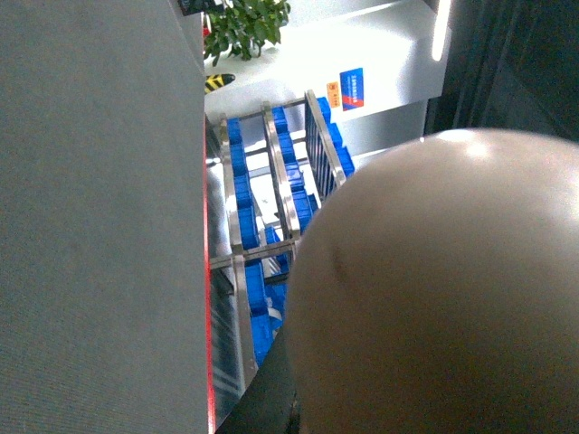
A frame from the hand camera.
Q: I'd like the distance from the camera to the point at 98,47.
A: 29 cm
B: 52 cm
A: B
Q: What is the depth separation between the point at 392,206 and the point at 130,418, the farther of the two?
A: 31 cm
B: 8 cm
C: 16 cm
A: A
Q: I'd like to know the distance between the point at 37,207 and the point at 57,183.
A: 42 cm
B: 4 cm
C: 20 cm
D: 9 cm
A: B
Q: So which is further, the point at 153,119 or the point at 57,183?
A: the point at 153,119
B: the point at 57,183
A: A
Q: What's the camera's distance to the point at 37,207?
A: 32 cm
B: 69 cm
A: A
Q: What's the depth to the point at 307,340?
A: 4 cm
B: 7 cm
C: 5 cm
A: B
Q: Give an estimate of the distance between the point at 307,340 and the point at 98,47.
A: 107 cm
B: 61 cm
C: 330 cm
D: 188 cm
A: B
